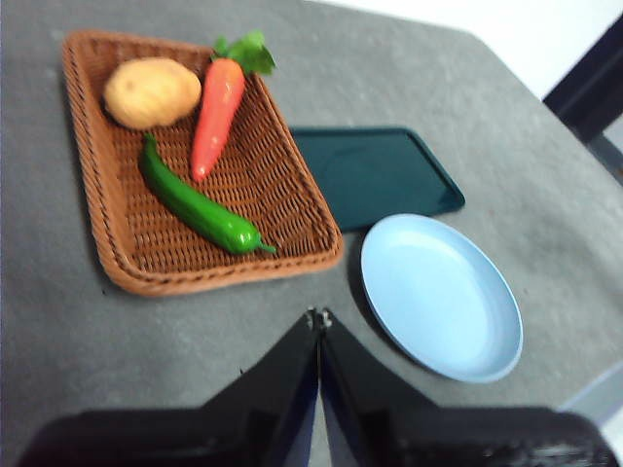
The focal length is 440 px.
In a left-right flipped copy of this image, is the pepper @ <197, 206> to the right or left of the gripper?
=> right
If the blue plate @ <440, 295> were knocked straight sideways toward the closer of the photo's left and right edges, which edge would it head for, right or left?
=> right
